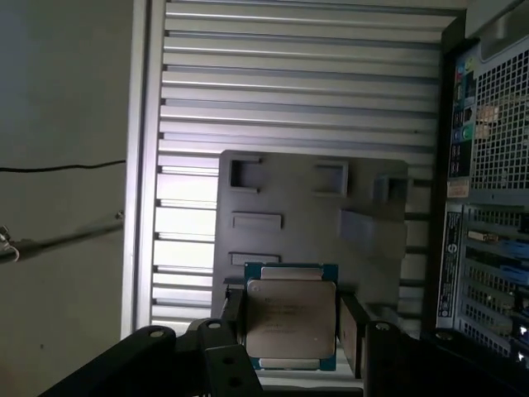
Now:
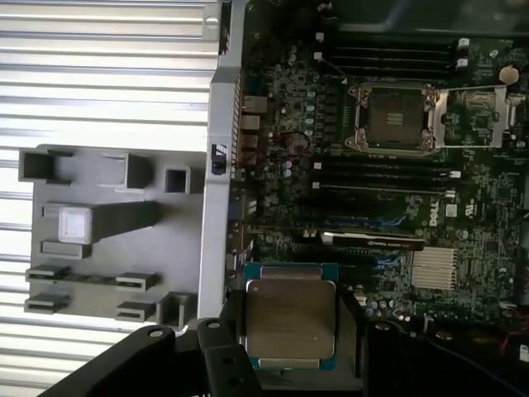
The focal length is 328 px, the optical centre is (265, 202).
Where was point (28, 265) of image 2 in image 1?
[209, 278]
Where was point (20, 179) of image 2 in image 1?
[230, 188]
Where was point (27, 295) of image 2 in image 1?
[210, 310]
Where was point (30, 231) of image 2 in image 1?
[212, 242]
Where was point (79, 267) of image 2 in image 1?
hidden
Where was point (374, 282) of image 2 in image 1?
out of view
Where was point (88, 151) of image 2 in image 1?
[283, 158]
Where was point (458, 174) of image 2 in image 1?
out of view
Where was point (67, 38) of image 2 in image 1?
[257, 39]
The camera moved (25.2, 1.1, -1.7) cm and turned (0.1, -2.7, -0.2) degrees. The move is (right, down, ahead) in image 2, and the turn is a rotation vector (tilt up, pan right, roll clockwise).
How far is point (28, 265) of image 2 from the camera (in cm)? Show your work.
In image 1: (209, 278)
Lens distortion: small
With the camera's turn undone = (209, 278) rotated by (-0.1, 2.7, 0.2) degrees = (225, 278)
Parallax in x = 225 - 28 = 197 px
Pixels from centre = 225 - 265 = -40 px
Depth = (focal length · move right - pixels from centre · move ahead) / parallax = (328 · 25.2 - (-40) · (-1.7)) / 197 = (8265.6 - 68) / 197 = 8197.6 / 197 = 41.6 cm
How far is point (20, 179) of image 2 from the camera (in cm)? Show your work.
In image 1: (230, 188)
Lens distortion: small
With the camera's turn undone = (230, 188) rotated by (-0.1, 2.7, 0.2) degrees = (246, 189)
Parallax in x = 246 - 20 = 226 px
Pixels from centre = 246 - 265 = -19 px
Depth = (focal length · move right - pixels from centre · move ahead) / parallax = (328 · 25.2 - (-19) · (-1.7)) / 226 = (8265.6 - 32.3) / 226 = 8233.3 / 226 = 36.4 cm
